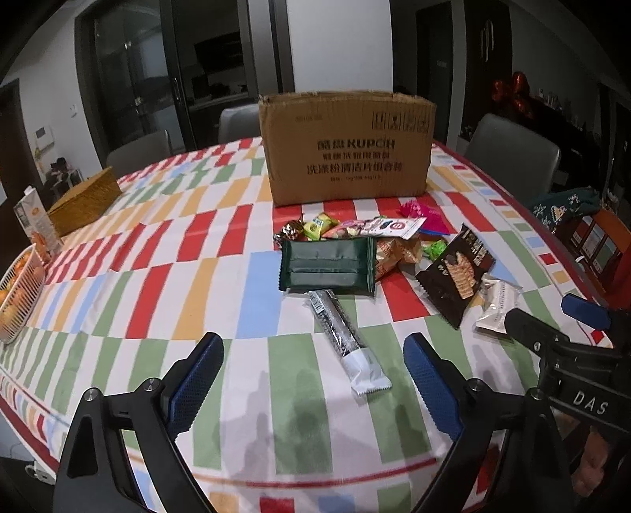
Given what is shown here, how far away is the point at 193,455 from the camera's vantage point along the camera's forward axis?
0.409ft

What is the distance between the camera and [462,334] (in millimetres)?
183

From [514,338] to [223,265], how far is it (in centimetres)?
28.5

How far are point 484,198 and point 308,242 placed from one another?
1.151 feet

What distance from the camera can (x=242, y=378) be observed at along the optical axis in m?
0.174

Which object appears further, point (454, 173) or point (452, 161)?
point (452, 161)

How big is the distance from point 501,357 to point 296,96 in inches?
18.10

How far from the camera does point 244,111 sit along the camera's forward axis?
2.359 feet

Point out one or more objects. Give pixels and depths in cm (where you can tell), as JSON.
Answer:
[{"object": "black cracker bag", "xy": [458, 272], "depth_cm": 20.3}, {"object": "white pack", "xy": [498, 306], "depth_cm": 17.0}, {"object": "cardboard box", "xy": [347, 146], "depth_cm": 28.2}, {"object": "juice carton", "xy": [36, 225]}, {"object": "dark green pack", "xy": [327, 264], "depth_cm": 22.6}, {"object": "long black-and-white stick pack", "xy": [343, 339], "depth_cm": 17.7}]

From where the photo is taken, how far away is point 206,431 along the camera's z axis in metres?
0.141

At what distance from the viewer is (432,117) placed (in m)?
0.250

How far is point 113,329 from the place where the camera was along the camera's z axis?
8.15 inches

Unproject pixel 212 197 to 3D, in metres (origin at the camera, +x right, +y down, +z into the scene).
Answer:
(-0.180, -0.129, 0.399)

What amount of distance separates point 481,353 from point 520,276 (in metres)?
0.139

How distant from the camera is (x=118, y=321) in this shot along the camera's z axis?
8.52 inches

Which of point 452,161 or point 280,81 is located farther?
point 280,81

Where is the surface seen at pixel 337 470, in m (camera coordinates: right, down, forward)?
(0.016, 0.134, 0.119)

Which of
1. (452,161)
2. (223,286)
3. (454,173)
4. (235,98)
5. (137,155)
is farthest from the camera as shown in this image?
(235,98)
